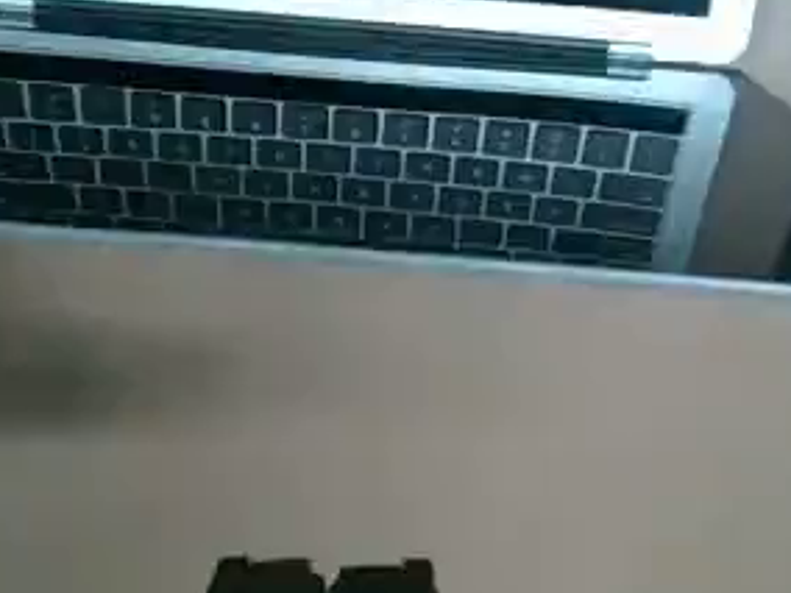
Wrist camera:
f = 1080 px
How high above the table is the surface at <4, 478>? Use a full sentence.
Measured up from the table, the surface at <4, 478> is at 0.0 centimeters.
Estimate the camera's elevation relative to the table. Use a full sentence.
The camera is 40.0 centimeters above the table.
